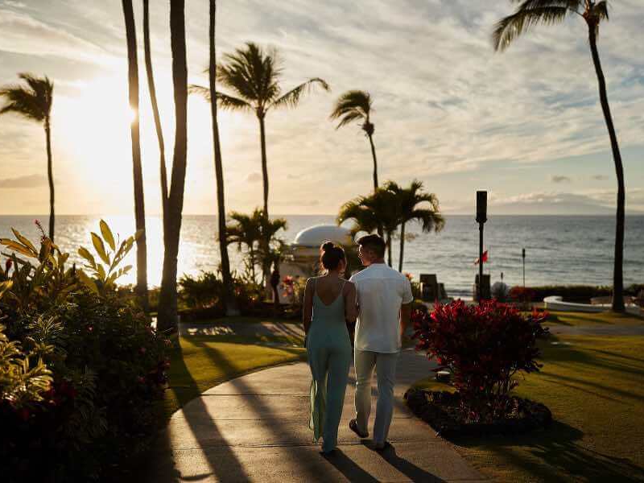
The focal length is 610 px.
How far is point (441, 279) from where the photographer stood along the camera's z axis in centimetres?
7678

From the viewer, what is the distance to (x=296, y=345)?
15027 mm

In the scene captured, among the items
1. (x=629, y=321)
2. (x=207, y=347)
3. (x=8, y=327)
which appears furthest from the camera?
(x=629, y=321)

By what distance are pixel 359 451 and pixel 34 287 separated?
351cm

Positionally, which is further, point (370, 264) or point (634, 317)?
point (634, 317)

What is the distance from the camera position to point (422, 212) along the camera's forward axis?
28.2 m

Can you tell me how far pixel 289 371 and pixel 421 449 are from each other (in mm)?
4456

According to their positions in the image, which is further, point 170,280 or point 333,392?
point 170,280

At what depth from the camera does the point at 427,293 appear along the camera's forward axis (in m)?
33.5

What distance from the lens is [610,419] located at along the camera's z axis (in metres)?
7.12

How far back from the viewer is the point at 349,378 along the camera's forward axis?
30.5ft

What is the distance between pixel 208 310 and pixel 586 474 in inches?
737

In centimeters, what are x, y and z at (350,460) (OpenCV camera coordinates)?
(26, 196, 546)

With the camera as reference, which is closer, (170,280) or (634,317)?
(170,280)

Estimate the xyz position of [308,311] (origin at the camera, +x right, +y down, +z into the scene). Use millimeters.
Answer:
(-124, 659, 5710)

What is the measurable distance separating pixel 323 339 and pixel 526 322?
2.39 m

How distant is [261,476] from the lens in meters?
5.06

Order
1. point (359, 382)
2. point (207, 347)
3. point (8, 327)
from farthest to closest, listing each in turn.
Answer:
point (207, 347), point (359, 382), point (8, 327)

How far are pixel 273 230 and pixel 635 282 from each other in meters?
59.4

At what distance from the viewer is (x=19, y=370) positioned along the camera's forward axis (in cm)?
394

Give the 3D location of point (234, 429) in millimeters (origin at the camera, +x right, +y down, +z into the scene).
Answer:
(-921, 1982, 6444)

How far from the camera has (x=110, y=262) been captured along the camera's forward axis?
22.2 feet

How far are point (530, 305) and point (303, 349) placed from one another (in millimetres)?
19477
